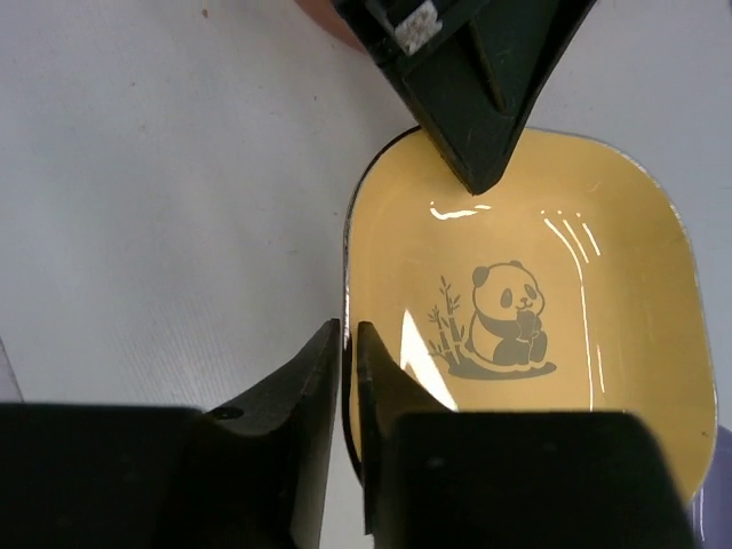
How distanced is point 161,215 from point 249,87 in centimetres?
12.0

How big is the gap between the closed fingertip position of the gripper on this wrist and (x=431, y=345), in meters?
0.04

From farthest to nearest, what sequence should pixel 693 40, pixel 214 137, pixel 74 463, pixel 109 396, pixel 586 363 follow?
pixel 693 40, pixel 214 137, pixel 109 396, pixel 586 363, pixel 74 463

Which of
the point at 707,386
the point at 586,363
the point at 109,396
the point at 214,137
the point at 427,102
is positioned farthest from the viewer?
the point at 214,137

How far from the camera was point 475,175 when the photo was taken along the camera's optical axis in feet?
0.53

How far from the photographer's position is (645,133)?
1.357ft

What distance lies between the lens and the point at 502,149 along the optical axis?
15.7 centimetres

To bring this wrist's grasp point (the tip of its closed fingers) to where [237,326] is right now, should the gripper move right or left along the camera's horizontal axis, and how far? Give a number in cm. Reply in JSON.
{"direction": "left", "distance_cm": 8.8}

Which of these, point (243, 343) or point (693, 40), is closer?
point (243, 343)

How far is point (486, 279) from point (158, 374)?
0.24 meters

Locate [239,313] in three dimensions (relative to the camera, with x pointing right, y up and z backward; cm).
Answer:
(-9.3, -2.4, -32.9)

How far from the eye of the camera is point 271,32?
35.4 cm

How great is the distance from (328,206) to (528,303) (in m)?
0.20

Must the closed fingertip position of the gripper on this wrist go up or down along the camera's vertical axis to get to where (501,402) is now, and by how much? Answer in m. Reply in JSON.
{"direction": "down", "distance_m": 0.033}

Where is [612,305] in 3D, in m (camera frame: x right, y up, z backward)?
(0.108, -0.011, -0.196)

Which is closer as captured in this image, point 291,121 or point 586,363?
point 586,363

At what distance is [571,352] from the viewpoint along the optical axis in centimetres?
19.2

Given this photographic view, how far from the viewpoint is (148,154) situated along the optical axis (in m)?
0.33

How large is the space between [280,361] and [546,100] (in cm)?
32.1

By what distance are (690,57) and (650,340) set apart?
0.40 m

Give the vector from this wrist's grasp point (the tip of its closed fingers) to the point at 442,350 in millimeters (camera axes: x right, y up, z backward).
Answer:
(36, -11, -28)

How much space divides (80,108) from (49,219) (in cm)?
8.4

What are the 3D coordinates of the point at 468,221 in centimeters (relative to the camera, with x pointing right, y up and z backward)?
(4.2, 2.5, -18.4)

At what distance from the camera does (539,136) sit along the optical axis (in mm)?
168

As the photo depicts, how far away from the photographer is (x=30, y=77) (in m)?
0.32

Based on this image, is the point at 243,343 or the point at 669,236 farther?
the point at 243,343

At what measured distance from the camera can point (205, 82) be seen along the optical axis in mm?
340
